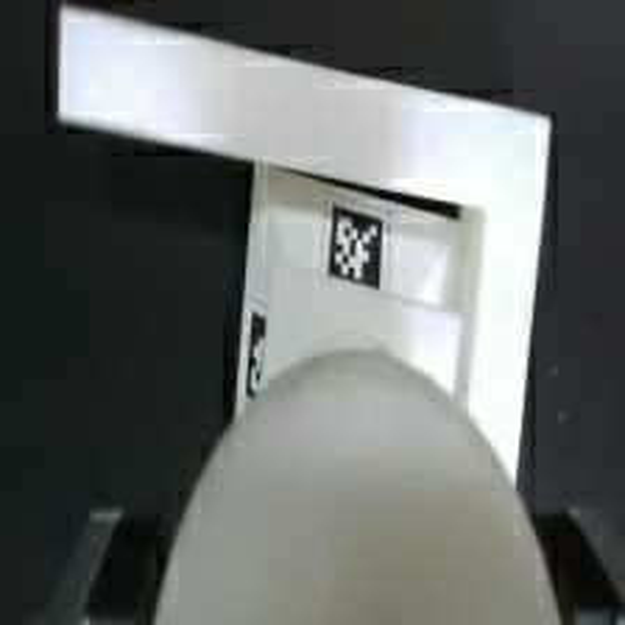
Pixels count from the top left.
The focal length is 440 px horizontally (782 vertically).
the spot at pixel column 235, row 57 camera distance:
0.152 m
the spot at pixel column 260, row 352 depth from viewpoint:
0.179 m
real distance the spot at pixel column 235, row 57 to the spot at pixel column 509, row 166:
0.098 m
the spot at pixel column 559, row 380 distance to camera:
0.192 m
